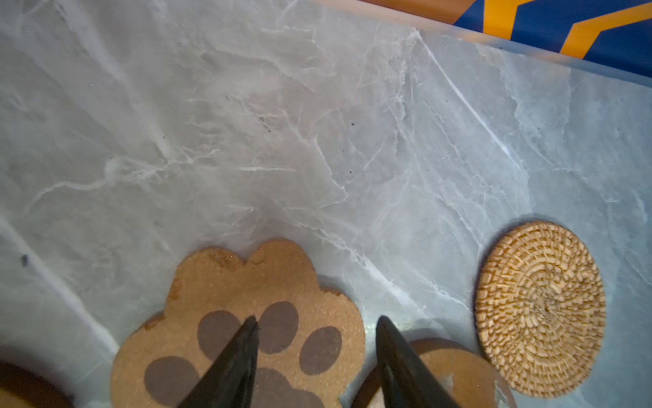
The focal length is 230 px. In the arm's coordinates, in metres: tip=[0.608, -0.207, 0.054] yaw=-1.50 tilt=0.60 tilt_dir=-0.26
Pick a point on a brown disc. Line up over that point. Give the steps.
Brown disc: pixel (473, 374)
Where the gripper would land: (304, 309)
Offset right in the image: about 0.097 m
Offset up in the image: about -0.040 m
Image right, in the arm's axes = (cos(yaw), sin(yaw)) = (cos(-1.50), sin(-1.50)) = (0.071, -0.997)
Image up, in the arm's axes = (-sin(yaw), cos(yaw)) = (0.997, 0.071)
Move = offset right * image right + offset up * image up = 0.097 * (0.071, -0.997) + (-0.040) * (0.997, 0.071) = (-0.033, -0.100) m
Goal = tip + move = (0.608, -0.207) + (-0.033, -0.100) = (0.575, -0.307) m
Distance to move = sqrt((-0.033)^2 + (-0.100)^2) = 0.105 m
Lined up to begin with (within 0.02 m)? 0.105 >= 0.02, so no
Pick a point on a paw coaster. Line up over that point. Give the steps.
Paw coaster: pixel (218, 283)
Where the gripper would land: (304, 309)
Offset right in the image: about -0.043 m
Offset up in the image: about 0.015 m
Image right, in the arm's axes = (cos(yaw), sin(yaw)) = (cos(-1.50), sin(-1.50)) = (0.071, -0.997)
Image up, in the arm's axes = (-sin(yaw), cos(yaw)) = (0.997, 0.071)
Move = offset right * image right + offset up * image up = -0.043 * (0.071, -0.997) + 0.015 * (0.997, 0.071) = (0.012, 0.044) m
Goal = tip + move = (0.608, -0.207) + (0.012, 0.044) = (0.620, -0.163) m
Distance to move = sqrt(0.012^2 + 0.044^2) = 0.046 m
Lined up to begin with (within 0.02 m)? 0.046 >= 0.02, so no
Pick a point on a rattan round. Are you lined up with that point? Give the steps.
Rattan round: pixel (539, 307)
Where the gripper would land: (304, 309)
Offset right in the image: about 0.160 m
Offset up in the image: about -0.011 m
Image right, in the arm's axes = (cos(yaw), sin(yaw)) = (cos(-1.50), sin(-1.50)) = (0.071, -0.997)
Image up, in the arm's axes = (-sin(yaw), cos(yaw)) = (0.997, 0.071)
Move = offset right * image right + offset up * image up = 0.160 * (0.071, -0.997) + (-0.011) * (0.997, 0.071) = (0.000, -0.160) m
Goal = tip + move = (0.608, -0.207) + (0.000, -0.160) = (0.608, -0.367) m
Distance to move = sqrt(0.000^2 + (-0.160)^2) = 0.160 m
Lined up (within 0.02 m)? 0.160 >= 0.02, so no
